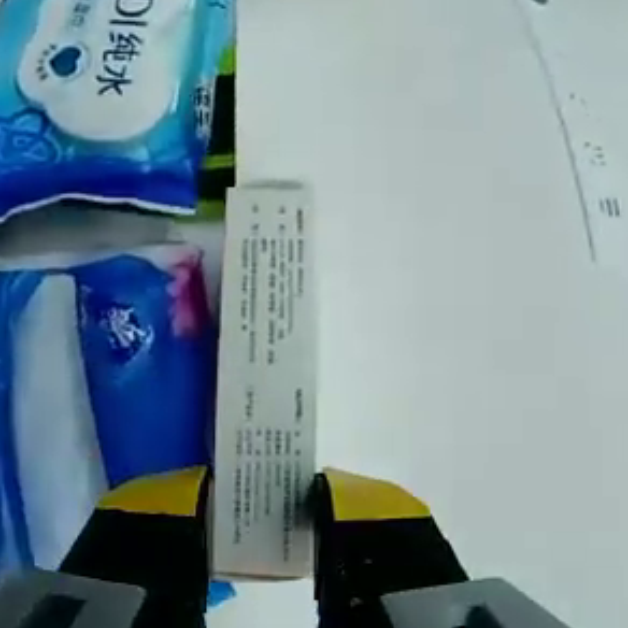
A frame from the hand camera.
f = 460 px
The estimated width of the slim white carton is 2.7 cm.
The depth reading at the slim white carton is 12.8 cm.
